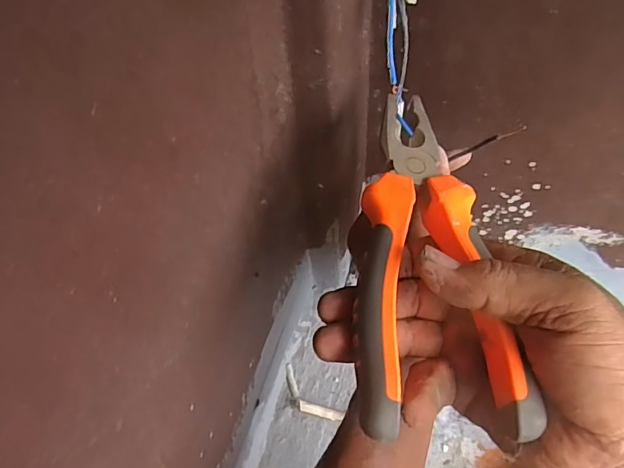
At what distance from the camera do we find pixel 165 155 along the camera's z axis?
0.633 feet

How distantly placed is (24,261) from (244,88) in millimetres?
142

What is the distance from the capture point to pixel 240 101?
243 millimetres

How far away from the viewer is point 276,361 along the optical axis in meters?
0.43

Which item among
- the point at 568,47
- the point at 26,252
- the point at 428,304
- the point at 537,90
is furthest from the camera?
the point at 537,90

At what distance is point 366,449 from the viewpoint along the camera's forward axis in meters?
0.29

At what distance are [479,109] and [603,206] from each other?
133mm

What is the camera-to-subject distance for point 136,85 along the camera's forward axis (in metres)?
0.17

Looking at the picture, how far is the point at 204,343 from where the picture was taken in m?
0.28

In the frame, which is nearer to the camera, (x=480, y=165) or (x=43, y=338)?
(x=43, y=338)

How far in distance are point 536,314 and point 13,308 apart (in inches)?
7.56

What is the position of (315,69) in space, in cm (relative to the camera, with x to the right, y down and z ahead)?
(0.2, -9.8, 28.7)

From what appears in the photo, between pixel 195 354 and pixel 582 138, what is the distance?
0.965 ft

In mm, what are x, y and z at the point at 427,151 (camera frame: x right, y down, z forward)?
(66, -47, 275)

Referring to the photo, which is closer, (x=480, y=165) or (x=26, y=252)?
(x=26, y=252)

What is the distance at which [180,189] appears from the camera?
0.21 meters

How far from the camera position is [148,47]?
167 millimetres

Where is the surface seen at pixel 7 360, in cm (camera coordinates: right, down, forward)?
(-8.9, 3.7, 14.0)

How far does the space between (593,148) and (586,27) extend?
0.309 feet

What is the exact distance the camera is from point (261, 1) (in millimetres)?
238

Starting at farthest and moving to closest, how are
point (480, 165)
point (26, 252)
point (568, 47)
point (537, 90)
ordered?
point (480, 165)
point (537, 90)
point (568, 47)
point (26, 252)

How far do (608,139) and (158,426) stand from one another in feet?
1.10

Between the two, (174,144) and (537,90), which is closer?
(174,144)
